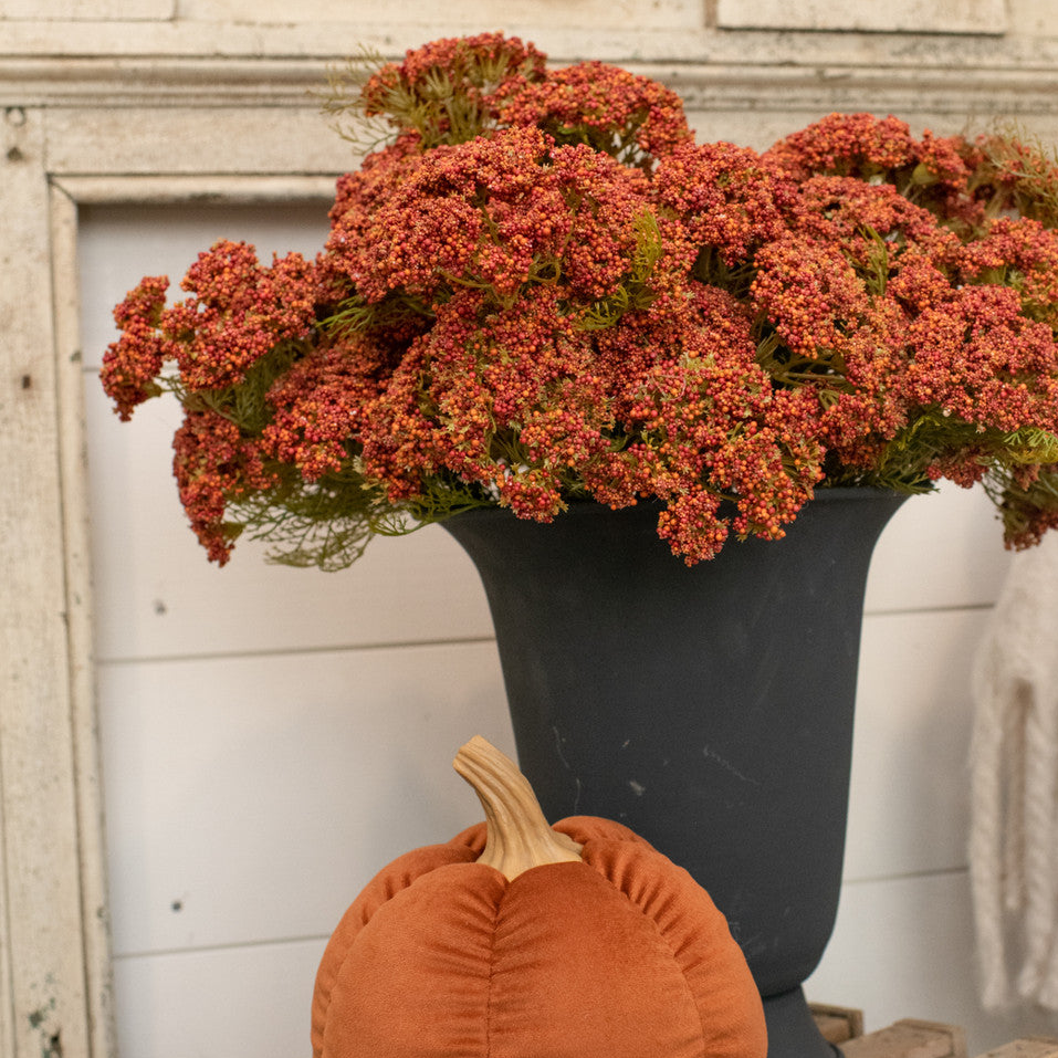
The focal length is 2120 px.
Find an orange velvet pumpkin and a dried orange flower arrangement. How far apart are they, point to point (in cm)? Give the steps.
Orange velvet pumpkin: pixel (532, 1015), depth ≈ 89.1 cm
Dried orange flower arrangement: pixel (641, 324), depth ≈ 94.9 cm
Offset in the image plane ≈ 30.0 cm
Depth offset = 94.9 − 89.1 = 5.8 cm
Straight-line distance = √(offset in the image plane² + depth offset²) = √(30.0² + 5.8²) = 30.6 cm
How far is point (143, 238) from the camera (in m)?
1.29
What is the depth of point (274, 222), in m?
1.31
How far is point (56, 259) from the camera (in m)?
1.25
